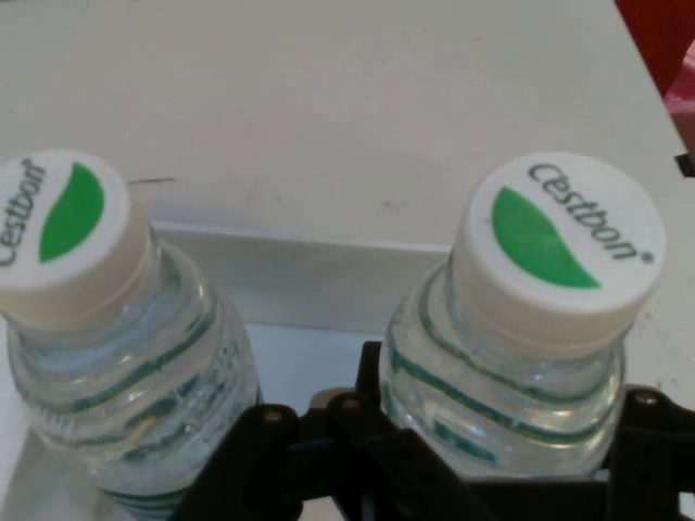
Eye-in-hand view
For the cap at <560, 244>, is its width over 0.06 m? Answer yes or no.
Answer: No
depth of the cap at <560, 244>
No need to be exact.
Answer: ~0.11 m
